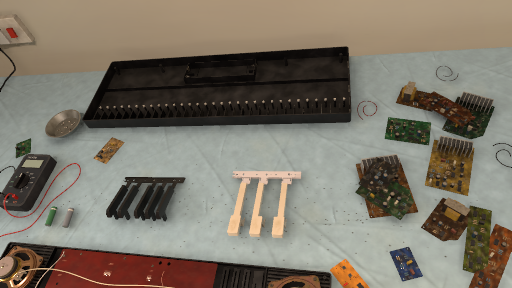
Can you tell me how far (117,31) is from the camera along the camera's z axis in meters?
1.23

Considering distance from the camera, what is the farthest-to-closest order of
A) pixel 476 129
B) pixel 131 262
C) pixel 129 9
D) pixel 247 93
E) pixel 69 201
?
pixel 129 9 > pixel 247 93 > pixel 69 201 > pixel 476 129 > pixel 131 262

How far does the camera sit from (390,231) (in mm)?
762

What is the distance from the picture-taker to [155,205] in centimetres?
86.9

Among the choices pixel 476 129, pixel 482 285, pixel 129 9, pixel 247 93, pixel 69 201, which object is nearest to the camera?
pixel 482 285

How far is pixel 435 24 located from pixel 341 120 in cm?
43.7

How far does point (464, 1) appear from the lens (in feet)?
3.31

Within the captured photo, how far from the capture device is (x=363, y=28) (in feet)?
3.65

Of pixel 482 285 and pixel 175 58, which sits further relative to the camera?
pixel 175 58

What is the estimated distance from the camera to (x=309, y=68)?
3.580ft

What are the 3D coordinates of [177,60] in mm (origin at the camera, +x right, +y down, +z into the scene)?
(-252, -268, 1189)

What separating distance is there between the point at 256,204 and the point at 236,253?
4.41 inches

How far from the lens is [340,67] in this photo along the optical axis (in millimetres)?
1071

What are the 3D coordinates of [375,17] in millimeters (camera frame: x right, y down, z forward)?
(348, -369, 1080)

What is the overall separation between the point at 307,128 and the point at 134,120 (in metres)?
0.48

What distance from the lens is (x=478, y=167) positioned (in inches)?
32.02

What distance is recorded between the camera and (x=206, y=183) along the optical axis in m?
0.92

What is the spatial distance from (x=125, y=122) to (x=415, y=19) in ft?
2.90

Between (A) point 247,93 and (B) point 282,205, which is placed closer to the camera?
(B) point 282,205

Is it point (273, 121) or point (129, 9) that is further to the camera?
point (129, 9)

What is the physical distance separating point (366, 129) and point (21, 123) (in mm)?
1051

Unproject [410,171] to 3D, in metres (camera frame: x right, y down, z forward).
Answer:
(0.349, 0.062, 0.837)

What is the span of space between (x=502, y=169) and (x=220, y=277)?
2.117 feet
